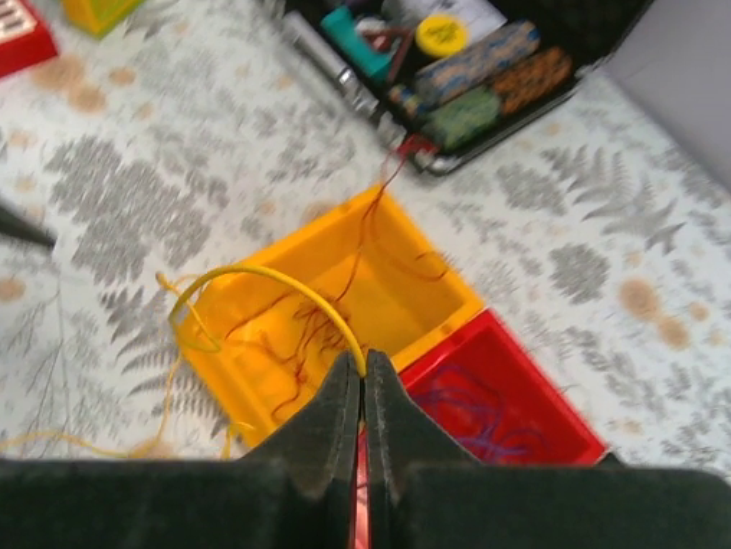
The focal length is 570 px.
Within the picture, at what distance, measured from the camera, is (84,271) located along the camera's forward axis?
435 mm

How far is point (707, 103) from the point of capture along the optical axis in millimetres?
550

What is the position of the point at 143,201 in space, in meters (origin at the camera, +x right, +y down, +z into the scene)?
(-0.184, -0.060, 0.469)

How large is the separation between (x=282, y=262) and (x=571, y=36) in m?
0.391

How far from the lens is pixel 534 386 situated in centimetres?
37.4

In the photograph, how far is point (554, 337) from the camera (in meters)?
0.474

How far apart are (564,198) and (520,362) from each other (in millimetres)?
229

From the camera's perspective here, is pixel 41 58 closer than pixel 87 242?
No

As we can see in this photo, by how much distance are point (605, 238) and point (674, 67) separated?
0.191 meters

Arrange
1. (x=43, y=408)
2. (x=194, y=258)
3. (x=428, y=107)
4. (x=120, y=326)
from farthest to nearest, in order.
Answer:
(x=428, y=107)
(x=194, y=258)
(x=120, y=326)
(x=43, y=408)

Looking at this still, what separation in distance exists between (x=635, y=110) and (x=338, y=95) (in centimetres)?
32.1

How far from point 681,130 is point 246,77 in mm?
446

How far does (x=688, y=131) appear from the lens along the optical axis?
0.582 meters

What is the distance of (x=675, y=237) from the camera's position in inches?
21.30

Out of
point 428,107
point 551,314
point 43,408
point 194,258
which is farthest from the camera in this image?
point 428,107

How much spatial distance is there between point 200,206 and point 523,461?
32.3 cm

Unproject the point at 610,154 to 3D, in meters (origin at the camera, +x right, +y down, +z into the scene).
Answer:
(0.249, -0.121, 0.574)

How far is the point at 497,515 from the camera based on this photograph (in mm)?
32

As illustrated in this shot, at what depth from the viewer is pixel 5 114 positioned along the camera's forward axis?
48.4cm

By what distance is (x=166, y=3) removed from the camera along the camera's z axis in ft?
1.862

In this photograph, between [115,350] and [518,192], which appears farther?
[518,192]

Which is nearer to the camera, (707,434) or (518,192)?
(707,434)

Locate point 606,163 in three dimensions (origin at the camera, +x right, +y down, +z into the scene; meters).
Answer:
(0.242, -0.111, 0.568)
